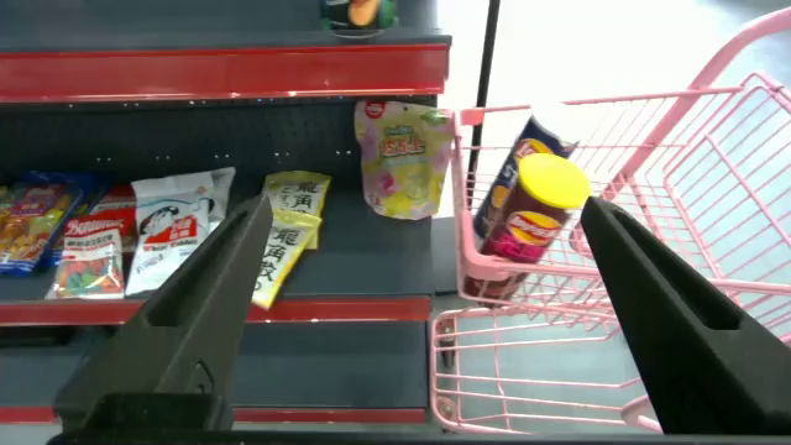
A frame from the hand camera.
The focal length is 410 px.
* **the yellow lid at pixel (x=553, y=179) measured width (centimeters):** 6.6
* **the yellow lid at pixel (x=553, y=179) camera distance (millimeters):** 380
